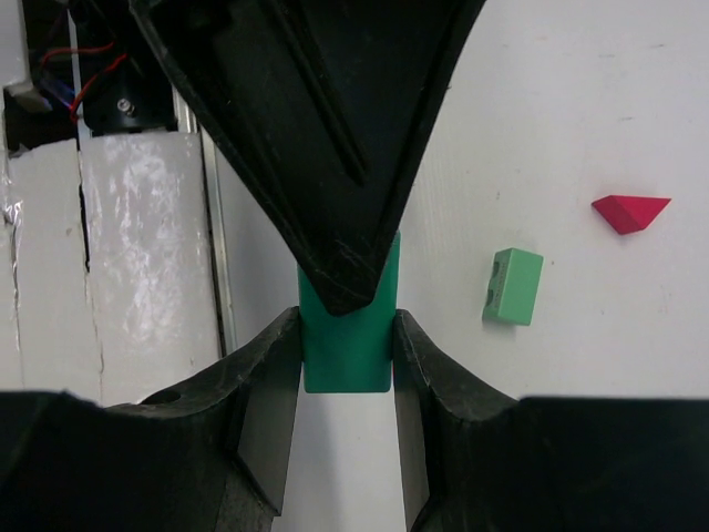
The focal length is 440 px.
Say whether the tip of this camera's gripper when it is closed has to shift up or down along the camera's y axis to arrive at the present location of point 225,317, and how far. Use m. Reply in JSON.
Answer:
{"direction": "down", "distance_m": 0.025}

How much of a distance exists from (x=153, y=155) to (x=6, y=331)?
0.175 m

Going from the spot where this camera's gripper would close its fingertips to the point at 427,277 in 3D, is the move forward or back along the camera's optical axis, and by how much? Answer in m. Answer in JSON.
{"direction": "forward", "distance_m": 0.222}

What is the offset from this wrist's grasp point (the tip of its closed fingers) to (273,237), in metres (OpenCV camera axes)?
(-0.069, -0.040, 0.210)

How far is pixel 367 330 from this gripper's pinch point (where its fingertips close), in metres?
0.014

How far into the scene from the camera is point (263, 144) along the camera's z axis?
0.096m

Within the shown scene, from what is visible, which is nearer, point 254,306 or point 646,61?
point 254,306

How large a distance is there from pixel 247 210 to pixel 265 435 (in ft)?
0.943

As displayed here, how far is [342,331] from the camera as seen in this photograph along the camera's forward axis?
0.449 feet

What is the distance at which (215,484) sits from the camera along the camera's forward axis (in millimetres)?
65

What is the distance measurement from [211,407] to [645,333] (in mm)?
429

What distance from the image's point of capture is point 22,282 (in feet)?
1.090

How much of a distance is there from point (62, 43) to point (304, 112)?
387 mm

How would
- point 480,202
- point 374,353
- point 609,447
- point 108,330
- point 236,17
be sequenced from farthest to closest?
point 480,202 → point 108,330 → point 374,353 → point 236,17 → point 609,447

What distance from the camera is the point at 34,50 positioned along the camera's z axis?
14.01 inches

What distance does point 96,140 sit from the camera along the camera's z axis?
345mm

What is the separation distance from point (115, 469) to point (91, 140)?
37.7cm

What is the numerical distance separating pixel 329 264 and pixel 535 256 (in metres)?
0.286

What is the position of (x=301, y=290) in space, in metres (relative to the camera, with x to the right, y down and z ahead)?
(-0.019, 0.009, 0.135)

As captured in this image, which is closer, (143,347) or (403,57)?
(403,57)

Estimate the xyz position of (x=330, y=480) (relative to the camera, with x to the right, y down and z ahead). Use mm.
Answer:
(-27, 174, 345)

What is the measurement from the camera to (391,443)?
353 millimetres

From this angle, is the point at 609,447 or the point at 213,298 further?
the point at 213,298

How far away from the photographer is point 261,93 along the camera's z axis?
0.300ft

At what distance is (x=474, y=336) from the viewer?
14.60 inches

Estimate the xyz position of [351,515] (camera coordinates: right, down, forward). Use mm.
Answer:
(-10, 202, 344)

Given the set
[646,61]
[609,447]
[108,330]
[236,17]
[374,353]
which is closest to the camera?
[609,447]
